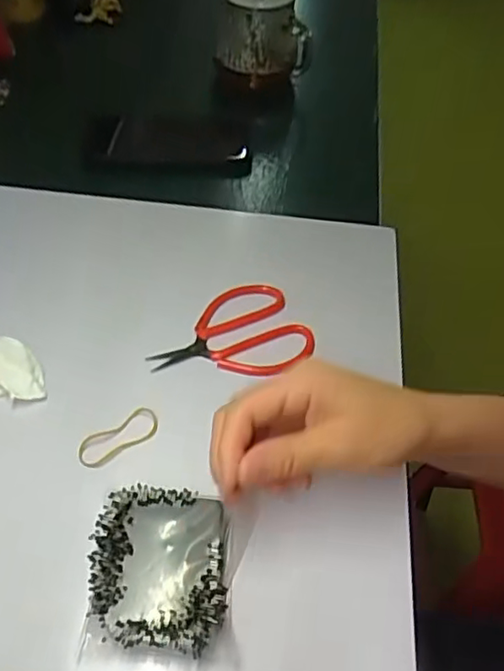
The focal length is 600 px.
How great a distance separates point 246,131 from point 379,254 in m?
0.287

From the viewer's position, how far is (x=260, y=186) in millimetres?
618

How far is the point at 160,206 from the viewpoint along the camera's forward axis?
1.803ft

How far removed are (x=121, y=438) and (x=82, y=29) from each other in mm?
655

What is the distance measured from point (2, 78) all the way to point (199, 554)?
24.85 inches

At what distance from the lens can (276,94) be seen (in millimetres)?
750

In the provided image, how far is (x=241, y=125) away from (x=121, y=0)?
10.14 inches

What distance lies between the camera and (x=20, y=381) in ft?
1.278

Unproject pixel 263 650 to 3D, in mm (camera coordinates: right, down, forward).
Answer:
(6, 165, 285)

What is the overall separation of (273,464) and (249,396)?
38 mm

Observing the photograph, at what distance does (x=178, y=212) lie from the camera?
55.1 cm

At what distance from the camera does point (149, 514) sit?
321mm

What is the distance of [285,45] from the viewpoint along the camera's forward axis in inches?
28.51

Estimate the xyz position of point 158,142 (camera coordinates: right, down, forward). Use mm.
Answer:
(-115, -215, 782)

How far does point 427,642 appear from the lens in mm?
541

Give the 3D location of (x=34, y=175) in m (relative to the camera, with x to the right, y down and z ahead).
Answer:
(-0.229, -0.155, 0.672)

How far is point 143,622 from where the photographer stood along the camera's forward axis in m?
0.278
